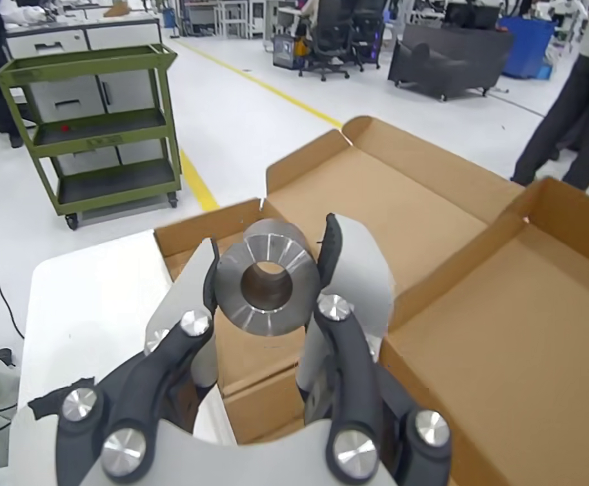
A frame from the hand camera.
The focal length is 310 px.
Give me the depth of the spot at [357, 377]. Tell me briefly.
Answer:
From the lens, the spot at [357, 377] is about 73 millimeters away.
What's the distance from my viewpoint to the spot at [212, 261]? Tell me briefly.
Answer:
Seen from the camera, the spot at [212, 261] lies at a depth of 111 millimeters.
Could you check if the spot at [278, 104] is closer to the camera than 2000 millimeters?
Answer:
no
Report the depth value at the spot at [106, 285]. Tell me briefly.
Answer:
The distance from the camera to the spot at [106, 285] is 495 millimeters.
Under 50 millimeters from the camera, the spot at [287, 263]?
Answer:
no
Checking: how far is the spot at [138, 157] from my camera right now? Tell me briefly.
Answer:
The distance between the lens and the spot at [138, 157] is 1693 millimeters.
